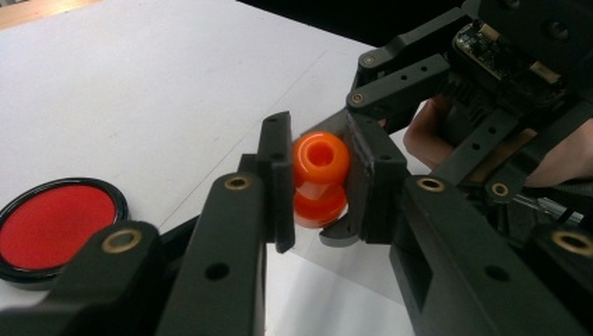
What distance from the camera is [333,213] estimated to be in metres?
0.102

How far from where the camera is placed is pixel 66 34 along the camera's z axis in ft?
1.087

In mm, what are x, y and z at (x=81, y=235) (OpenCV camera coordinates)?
(-122, 38, 170)

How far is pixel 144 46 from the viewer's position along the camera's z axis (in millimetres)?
339

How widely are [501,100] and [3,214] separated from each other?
0.258m

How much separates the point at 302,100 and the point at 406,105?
0.184 m

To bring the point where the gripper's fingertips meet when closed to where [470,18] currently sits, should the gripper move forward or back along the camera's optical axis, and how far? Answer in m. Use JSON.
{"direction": "forward", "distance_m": 0.030}

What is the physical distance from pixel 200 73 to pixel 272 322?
257mm

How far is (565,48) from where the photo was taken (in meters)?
0.099

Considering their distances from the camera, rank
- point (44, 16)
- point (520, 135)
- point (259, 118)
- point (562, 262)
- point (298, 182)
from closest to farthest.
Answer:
point (562, 262) → point (298, 182) → point (520, 135) → point (259, 118) → point (44, 16)

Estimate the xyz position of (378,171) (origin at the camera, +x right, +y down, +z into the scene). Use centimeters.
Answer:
(2.1, 0.1, 7.8)

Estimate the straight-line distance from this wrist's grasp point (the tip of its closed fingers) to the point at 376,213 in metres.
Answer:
0.035

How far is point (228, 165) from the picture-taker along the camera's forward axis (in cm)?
23.9

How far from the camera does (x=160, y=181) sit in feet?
0.716

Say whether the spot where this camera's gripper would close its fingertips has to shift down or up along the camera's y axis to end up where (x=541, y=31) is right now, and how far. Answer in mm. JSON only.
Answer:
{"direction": "up", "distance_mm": 41}

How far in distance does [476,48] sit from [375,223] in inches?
3.70

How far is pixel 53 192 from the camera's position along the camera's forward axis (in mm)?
185

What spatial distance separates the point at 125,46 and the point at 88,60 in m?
0.043

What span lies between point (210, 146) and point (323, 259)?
0.129 meters

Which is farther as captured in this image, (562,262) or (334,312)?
(334,312)

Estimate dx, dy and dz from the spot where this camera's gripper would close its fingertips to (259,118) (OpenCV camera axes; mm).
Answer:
(-40, -42, 177)

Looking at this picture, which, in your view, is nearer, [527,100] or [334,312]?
[527,100]

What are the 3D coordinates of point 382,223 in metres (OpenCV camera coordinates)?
(0.024, 0.015, 0.084)

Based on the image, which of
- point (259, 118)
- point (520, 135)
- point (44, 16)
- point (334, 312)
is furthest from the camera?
point (44, 16)

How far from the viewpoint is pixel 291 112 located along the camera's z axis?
0.299m

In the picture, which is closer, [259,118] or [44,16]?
[259,118]

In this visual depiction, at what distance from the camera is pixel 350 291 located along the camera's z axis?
0.606ft
